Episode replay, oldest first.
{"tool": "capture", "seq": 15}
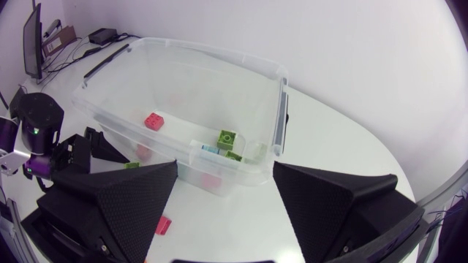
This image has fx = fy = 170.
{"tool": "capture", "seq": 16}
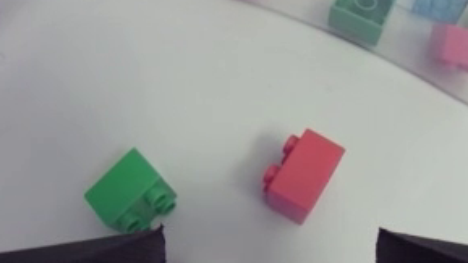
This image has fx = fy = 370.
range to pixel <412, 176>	17.1 cm
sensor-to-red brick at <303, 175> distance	14.4 cm
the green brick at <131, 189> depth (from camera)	14.8 cm
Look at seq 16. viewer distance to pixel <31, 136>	19.9 cm
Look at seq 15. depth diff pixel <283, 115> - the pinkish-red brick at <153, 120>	-15.6 cm
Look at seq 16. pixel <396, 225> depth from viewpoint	16.1 cm
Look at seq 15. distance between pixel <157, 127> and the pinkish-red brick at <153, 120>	1.9 cm
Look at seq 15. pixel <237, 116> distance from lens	32.1 cm
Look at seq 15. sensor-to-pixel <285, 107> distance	19.0 cm
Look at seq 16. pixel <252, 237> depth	16.6 cm
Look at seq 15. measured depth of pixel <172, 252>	19.6 cm
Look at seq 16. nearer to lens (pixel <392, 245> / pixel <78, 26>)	Pixel <392, 245>
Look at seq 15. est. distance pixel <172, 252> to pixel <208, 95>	28.8 cm
